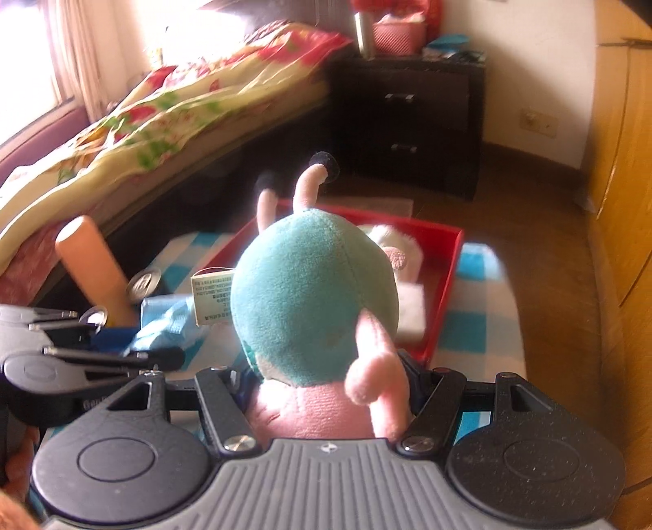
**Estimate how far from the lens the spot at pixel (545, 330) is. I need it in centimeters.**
About 57.7 cm

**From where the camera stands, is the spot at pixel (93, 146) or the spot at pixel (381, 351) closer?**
The spot at pixel (381, 351)

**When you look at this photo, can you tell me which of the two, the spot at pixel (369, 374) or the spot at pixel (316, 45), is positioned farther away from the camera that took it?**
The spot at pixel (316, 45)

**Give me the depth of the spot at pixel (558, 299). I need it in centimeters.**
About 62.6 cm

